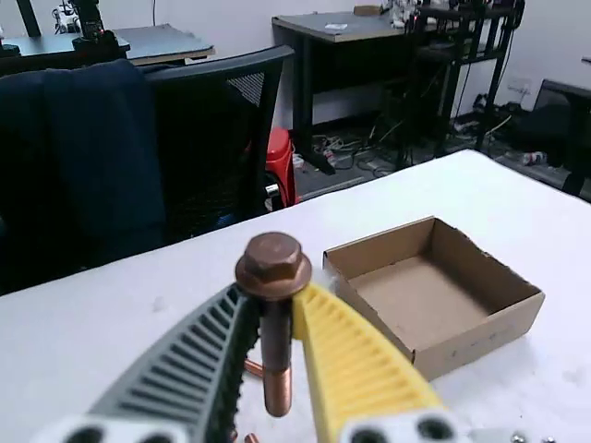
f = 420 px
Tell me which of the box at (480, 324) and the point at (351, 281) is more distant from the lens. The point at (351, 281).
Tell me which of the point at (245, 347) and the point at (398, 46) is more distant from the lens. The point at (398, 46).
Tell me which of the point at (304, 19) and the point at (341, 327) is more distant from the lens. The point at (304, 19).
